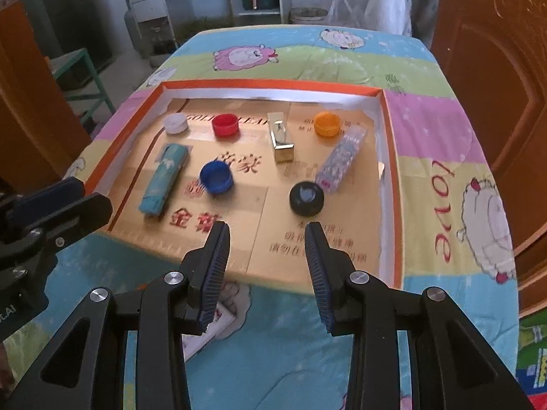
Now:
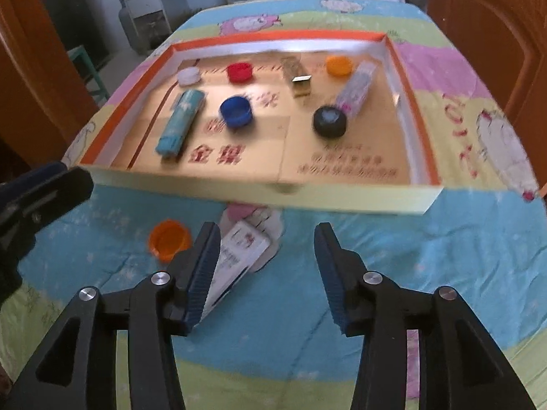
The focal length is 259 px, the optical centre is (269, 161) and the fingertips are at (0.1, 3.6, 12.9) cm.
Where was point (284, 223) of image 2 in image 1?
[251, 299]
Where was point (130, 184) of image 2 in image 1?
[116, 237]
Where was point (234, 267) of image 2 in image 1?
[203, 336]
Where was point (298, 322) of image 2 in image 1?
[255, 385]
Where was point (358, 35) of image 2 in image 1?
[352, 89]
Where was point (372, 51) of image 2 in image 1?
[365, 106]
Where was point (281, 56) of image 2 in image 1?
[269, 109]
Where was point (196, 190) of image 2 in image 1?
[173, 256]
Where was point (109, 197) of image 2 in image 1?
[97, 247]
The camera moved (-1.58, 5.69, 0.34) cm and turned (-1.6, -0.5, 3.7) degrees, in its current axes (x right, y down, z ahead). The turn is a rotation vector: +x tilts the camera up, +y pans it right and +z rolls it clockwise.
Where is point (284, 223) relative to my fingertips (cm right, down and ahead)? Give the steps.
In image 1: (251, 299)
Lens distortion: too large to triangulate
Estimated depth ~ 17.2 cm
Right of the camera = (x - centre x) * depth / focal length = (284 - 269) * 17.2 / 259 = 1.0 cm
Down from the camera = (y - centre y) * depth / focal length = (223 - 161) * 17.2 / 259 = 4.1 cm
From the fingertips = (right, down, depth) - fingertips = (1.0, 4.1, 17.2) - (0.1, 3.6, 12.9) = (0.9, 0.5, 4.3) cm
Between the fingers? no
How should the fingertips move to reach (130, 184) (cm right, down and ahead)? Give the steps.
In image 1: (116, 237)
Lens distortion: too large to triangulate
Estimated depth ~ 20.1 cm
Right of the camera ~ -12.0 cm
Down from the camera ~ 2.0 cm
From the fingertips = (right, down, depth) - fingertips = (-12.0, 2.0, 20.1) - (0.1, 3.6, 12.9) = (-12.1, -1.6, 7.2) cm
Between the fingers? no
